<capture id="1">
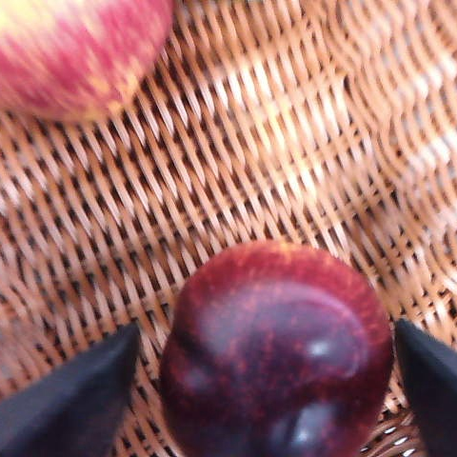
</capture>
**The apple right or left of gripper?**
Left

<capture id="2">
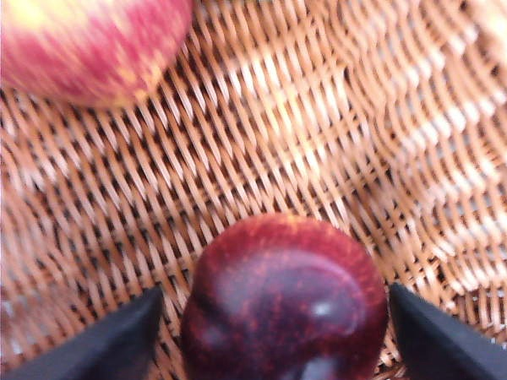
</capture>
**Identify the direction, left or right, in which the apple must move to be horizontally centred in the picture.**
Right

